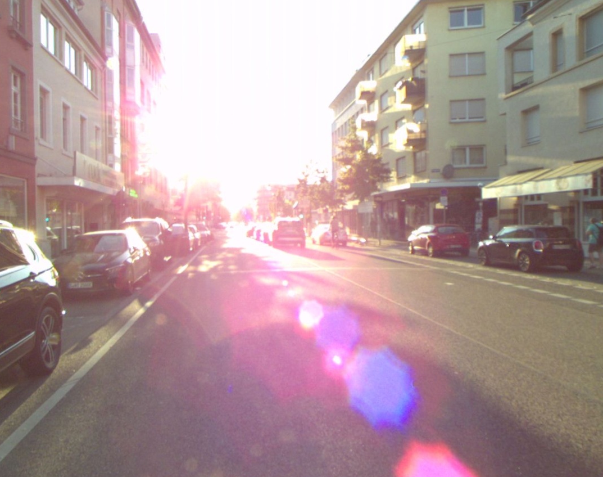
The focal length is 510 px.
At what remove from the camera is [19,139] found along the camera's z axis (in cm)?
1500

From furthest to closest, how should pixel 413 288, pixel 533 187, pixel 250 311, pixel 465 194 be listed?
pixel 465 194 → pixel 533 187 → pixel 413 288 → pixel 250 311

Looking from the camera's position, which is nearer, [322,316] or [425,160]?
[322,316]

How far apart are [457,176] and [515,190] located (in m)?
12.6

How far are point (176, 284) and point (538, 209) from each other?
1933 cm

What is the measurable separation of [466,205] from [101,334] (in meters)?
30.8

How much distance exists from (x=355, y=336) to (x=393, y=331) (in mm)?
652

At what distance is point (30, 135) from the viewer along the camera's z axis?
1598cm

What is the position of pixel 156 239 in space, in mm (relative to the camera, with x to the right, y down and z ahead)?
(-4779, 53, 16338)

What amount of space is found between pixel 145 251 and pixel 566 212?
16804 mm

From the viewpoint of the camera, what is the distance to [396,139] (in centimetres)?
4178

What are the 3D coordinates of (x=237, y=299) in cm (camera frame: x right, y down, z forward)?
(-138, 129, 1077)

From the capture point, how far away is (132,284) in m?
11.4

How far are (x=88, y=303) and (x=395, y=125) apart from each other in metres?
35.0

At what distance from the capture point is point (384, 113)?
44.9 meters

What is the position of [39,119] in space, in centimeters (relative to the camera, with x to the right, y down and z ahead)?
(-905, -408, 1678)

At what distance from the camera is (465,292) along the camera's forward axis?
1185cm

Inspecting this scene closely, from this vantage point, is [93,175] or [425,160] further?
[425,160]

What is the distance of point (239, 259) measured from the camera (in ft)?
71.1

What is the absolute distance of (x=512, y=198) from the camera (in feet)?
83.2

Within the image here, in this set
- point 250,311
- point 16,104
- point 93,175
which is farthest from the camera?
point 93,175

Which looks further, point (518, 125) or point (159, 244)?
point (518, 125)

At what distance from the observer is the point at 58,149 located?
1860 centimetres
